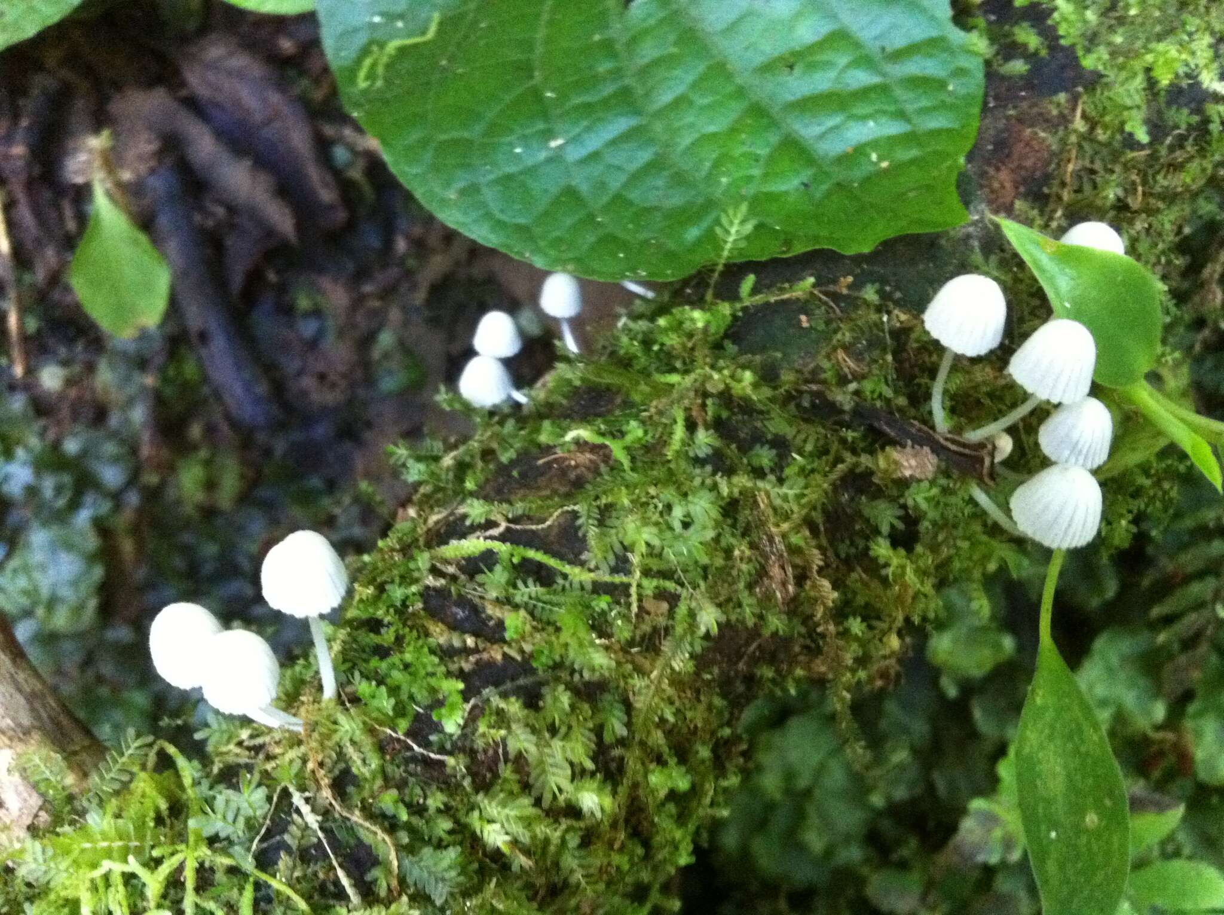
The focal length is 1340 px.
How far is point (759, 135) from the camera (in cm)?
17.1
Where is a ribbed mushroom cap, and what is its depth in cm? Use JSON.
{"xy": [1058, 507], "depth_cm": 16.9}
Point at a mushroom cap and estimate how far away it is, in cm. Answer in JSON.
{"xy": [1056, 362], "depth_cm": 16.1}
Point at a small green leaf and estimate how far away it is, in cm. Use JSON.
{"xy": [1098, 300], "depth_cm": 16.1}
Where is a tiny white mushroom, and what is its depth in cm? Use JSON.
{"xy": [306, 588], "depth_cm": 15.6}
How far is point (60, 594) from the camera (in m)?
0.251
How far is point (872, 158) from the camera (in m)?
0.169
